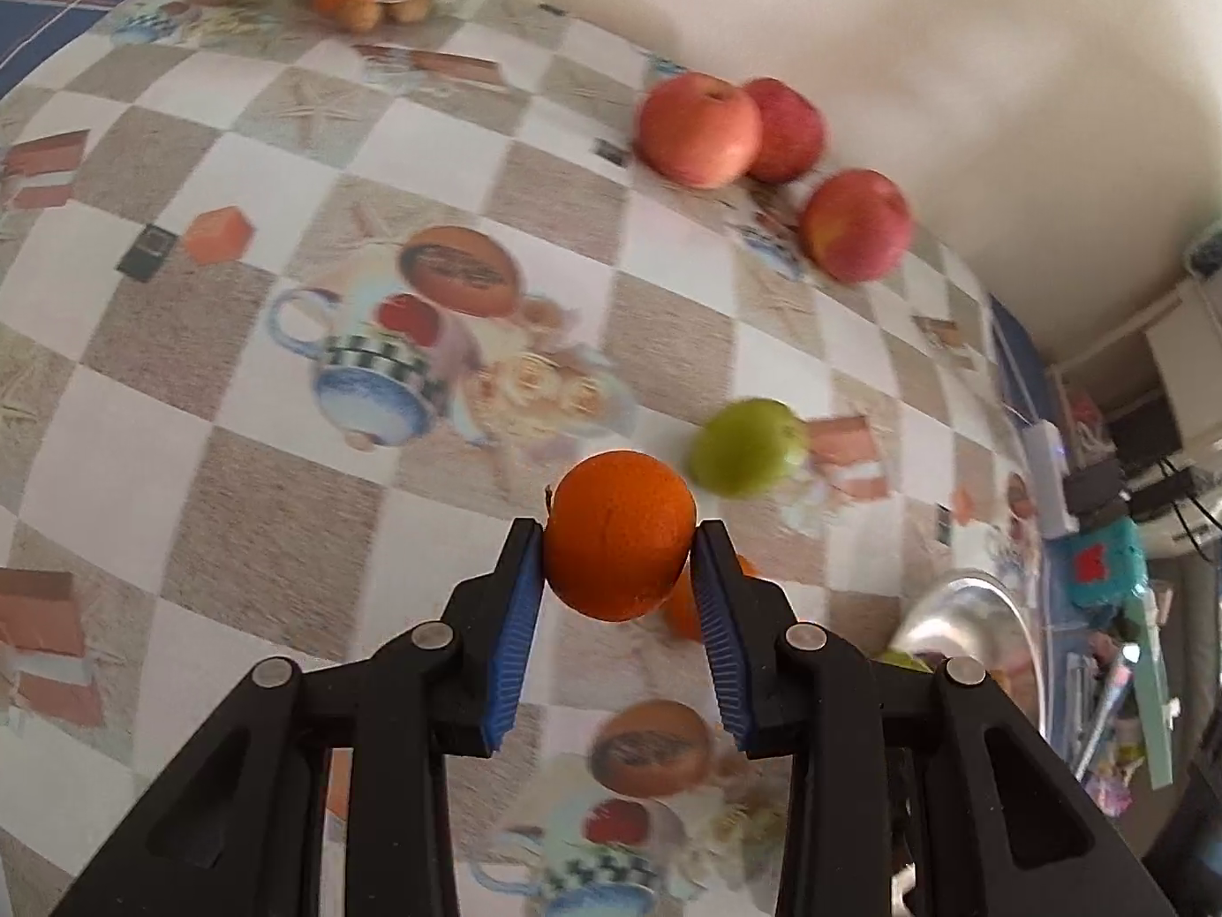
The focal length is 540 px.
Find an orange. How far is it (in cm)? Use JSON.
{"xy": [620, 536], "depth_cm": 11.3}
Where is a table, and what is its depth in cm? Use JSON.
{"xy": [187, 475], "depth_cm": 13.5}
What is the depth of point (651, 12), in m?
0.35
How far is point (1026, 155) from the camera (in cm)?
37.8
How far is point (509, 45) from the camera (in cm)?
30.5
